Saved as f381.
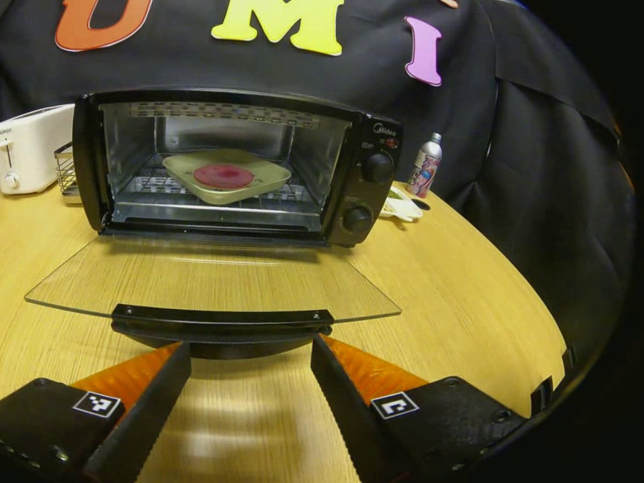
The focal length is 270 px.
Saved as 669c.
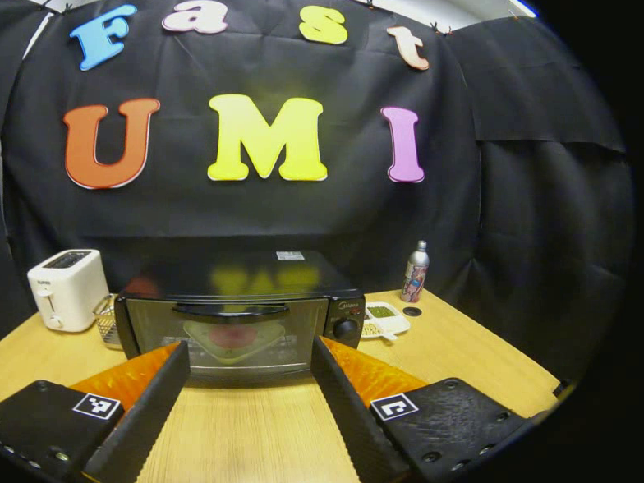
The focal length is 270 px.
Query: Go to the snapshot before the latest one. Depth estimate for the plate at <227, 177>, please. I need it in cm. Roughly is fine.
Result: 29 centimeters
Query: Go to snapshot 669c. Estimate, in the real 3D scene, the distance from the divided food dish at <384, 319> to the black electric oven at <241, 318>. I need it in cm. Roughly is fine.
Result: 34 centimeters
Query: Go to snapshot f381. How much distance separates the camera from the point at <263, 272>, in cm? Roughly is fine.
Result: 26 centimeters
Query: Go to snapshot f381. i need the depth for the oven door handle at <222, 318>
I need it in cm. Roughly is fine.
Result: 14 centimeters
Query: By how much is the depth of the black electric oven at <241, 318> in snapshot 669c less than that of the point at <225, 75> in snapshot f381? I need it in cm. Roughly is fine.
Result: 19 centimeters
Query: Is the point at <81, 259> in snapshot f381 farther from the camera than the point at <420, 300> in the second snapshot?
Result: no
